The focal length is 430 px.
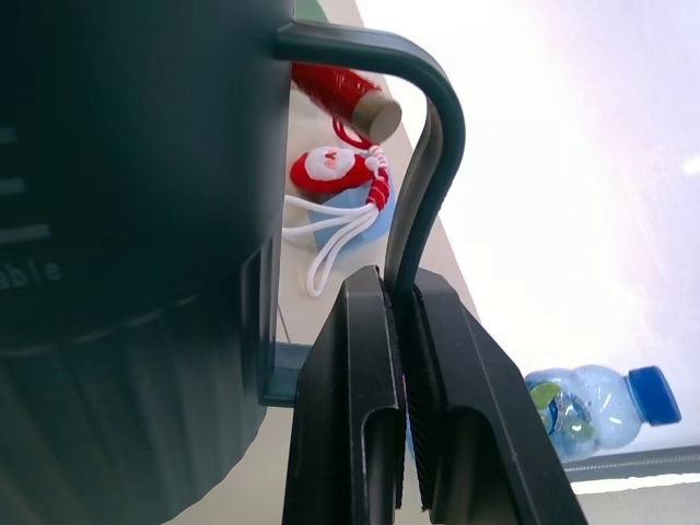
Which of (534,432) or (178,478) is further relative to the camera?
(178,478)

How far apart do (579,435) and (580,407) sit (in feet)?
0.06

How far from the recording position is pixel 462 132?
6.2 centimetres

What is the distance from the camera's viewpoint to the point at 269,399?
10.5cm

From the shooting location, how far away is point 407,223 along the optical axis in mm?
73

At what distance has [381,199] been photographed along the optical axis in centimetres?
36.9

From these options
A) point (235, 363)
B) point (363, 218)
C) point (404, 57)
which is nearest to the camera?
point (404, 57)

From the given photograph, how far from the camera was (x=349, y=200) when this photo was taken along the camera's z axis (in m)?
0.37

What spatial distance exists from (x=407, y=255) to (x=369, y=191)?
30.5 cm

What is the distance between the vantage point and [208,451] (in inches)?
3.71

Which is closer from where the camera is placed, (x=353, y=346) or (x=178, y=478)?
(x=353, y=346)

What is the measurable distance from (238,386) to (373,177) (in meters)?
0.31

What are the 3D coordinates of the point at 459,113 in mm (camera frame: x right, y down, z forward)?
(16, -21, 60)

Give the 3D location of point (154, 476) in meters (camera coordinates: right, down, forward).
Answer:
(-0.039, 0.044, 0.087)

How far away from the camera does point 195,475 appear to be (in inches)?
3.75

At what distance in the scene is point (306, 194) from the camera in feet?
1.24

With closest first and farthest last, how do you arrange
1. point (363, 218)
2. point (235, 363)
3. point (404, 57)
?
point (404, 57) < point (235, 363) < point (363, 218)

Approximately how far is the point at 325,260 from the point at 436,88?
314 millimetres

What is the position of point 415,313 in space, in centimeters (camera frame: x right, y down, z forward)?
(1.2, 0.9, 7.5)

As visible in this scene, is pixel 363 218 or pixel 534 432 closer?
pixel 534 432

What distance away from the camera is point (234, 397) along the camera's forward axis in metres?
0.09

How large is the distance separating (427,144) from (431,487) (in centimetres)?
5.3
